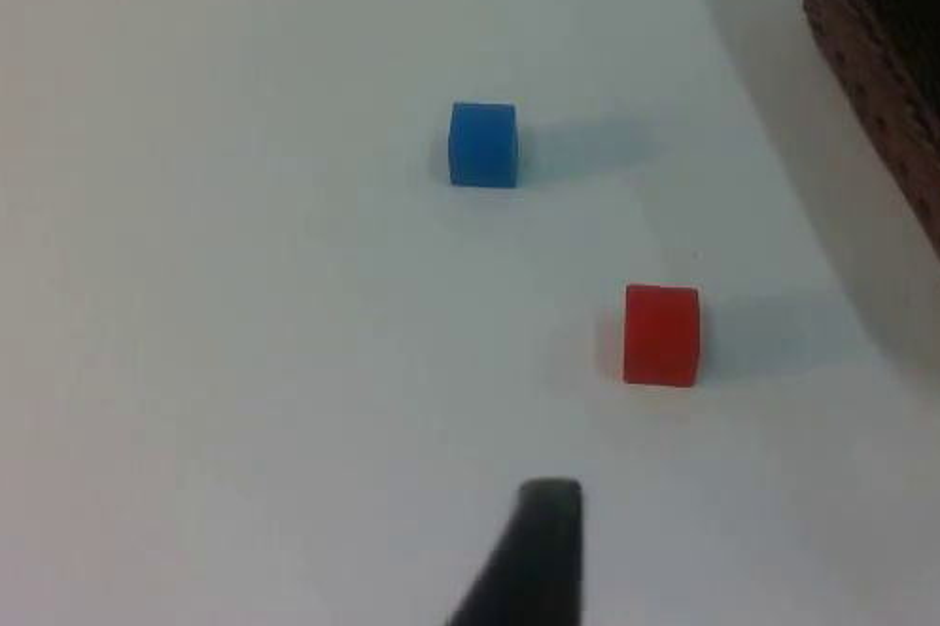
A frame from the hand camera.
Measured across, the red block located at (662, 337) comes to 0.030 m.
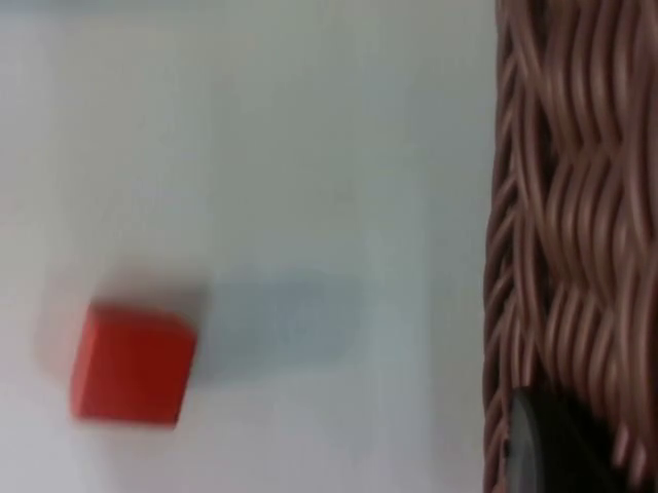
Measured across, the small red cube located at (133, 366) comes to 0.034 m.
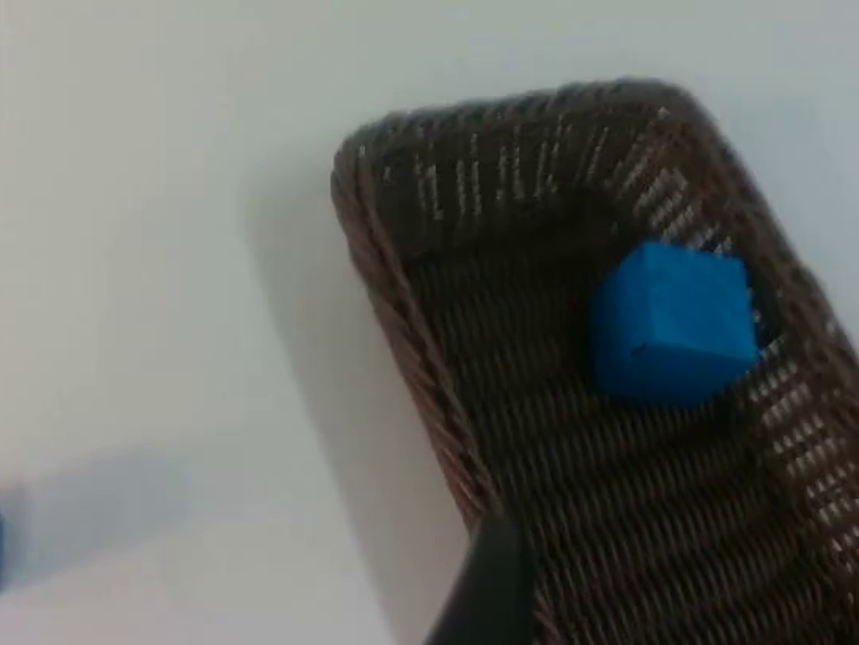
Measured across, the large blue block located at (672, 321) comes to 0.071 m.
